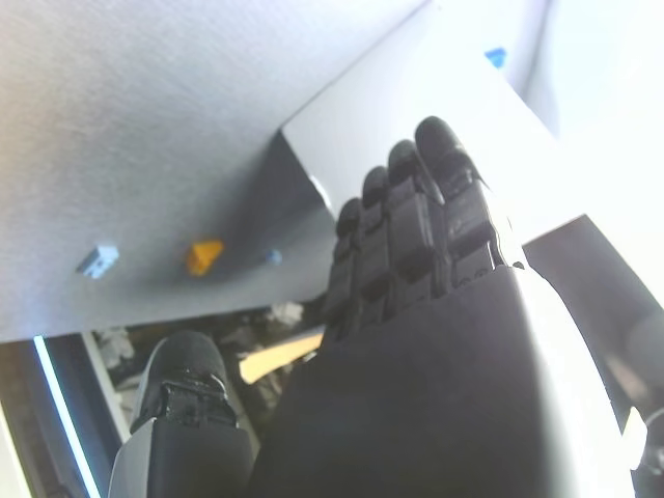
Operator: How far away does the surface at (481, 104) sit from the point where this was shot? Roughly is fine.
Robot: 0.21 m
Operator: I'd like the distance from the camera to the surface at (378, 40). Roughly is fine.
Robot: 0.24 m
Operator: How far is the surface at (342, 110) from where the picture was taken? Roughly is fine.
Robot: 0.25 m
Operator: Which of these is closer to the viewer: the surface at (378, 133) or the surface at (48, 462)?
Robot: the surface at (378, 133)
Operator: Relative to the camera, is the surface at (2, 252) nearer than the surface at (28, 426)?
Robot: yes
